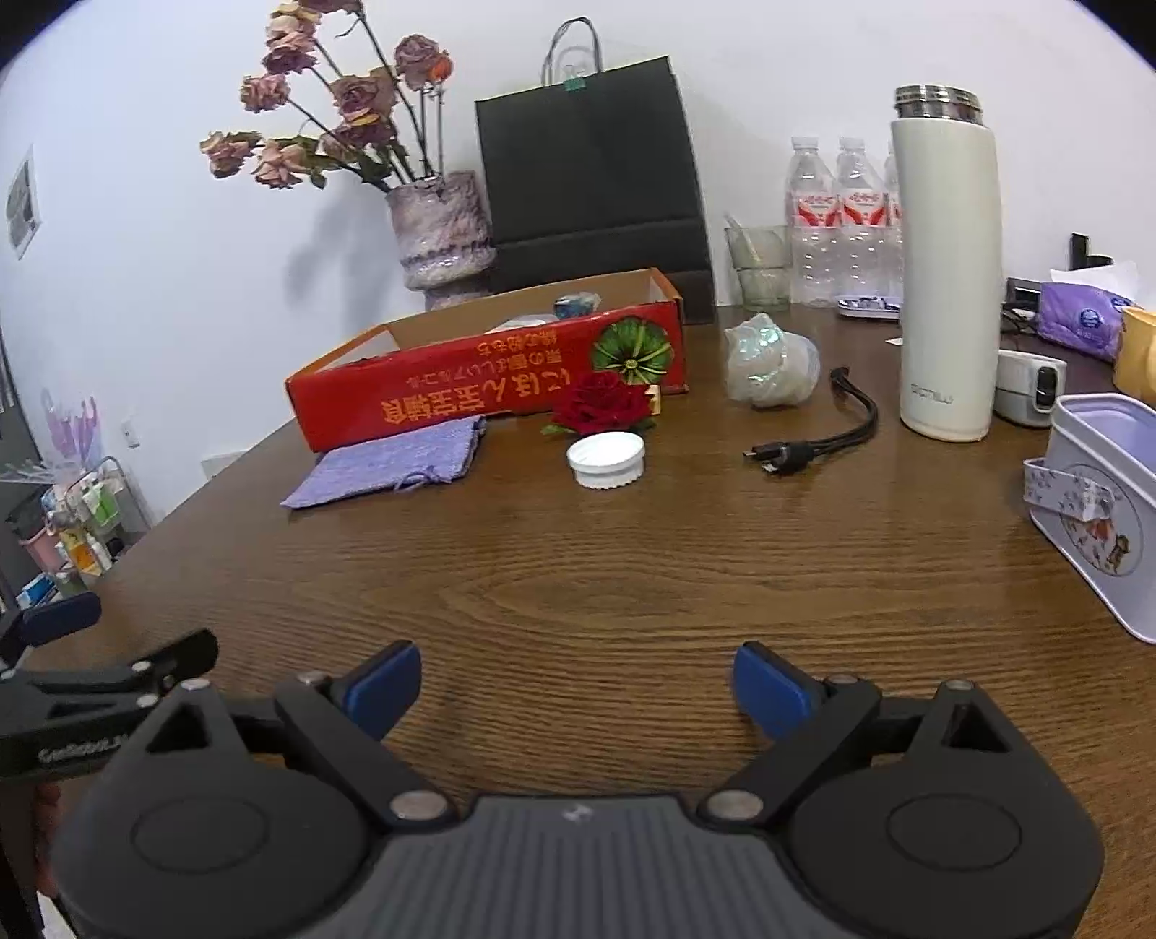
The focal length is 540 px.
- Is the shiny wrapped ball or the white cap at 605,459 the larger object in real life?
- the shiny wrapped ball
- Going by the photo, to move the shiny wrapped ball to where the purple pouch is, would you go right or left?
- left
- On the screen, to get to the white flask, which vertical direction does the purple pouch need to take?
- up
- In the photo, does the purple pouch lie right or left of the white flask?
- left
